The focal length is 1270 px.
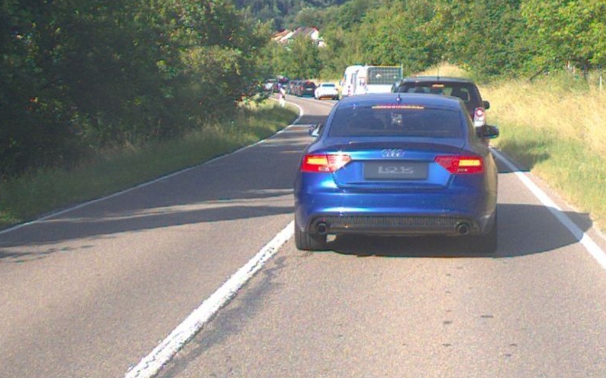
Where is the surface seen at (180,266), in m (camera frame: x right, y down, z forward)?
(-0.98, 0.59, 10.56)

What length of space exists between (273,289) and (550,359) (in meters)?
2.91

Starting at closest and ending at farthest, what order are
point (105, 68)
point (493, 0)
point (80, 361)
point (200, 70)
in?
point (80, 361) → point (105, 68) → point (200, 70) → point (493, 0)

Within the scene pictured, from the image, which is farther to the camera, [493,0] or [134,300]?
[493,0]

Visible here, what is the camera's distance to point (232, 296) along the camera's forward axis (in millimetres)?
9130

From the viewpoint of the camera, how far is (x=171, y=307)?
857 centimetres

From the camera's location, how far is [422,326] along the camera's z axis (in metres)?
7.89

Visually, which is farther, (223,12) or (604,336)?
(223,12)

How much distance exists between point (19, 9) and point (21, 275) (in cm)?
757

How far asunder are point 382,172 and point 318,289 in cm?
153

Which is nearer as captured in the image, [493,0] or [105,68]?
[105,68]

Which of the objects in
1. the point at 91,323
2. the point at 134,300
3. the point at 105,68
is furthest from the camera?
the point at 105,68

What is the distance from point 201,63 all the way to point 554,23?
546 inches

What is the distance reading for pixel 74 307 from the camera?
865cm

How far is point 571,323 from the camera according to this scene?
26.2ft

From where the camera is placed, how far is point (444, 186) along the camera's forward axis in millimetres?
10442

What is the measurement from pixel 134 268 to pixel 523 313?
3.49 m

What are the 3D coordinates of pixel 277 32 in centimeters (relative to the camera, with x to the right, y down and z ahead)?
(-103, -609, 5186)

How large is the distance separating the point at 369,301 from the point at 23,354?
255 centimetres

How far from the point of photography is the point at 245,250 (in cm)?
1156

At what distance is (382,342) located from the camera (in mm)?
7524

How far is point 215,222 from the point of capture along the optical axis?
1379cm

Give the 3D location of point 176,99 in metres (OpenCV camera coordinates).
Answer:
(-3.22, -2.20, 33.21)
